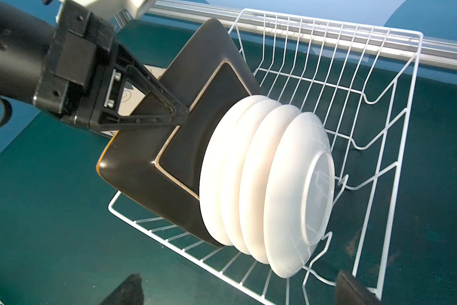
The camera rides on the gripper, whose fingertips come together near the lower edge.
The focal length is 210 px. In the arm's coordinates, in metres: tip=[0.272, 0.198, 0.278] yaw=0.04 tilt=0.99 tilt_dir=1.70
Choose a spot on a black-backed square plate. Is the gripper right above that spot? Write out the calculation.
Black-backed square plate: at (142, 170)
Spot straight below the gripper: (256, 288)
Offset right in the image ≈ -0.092 m
Offset up in the image ≈ 0.088 m
Image right, in the arm's axes = (cos(yaw), sin(yaw)) = (cos(0.04), sin(0.04)) = (0.999, 0.040)
Image up, in the arm's axes = (-sin(yaw), cos(yaw)) = (-0.040, 0.999)
Move = offset right × image right + offset up × image up = -0.092 × (0.999, 0.040) + 0.088 × (-0.040, 0.999) = (-0.095, 0.084) m
Goal = tip + move = (0.272, 0.198) + (-0.095, 0.084) = (0.177, 0.282) m
Length of the move = √((-0.095)² + 0.084²) = 0.127 m
Lined up (within 0.02 m)? 0.127 ≥ 0.02, so no
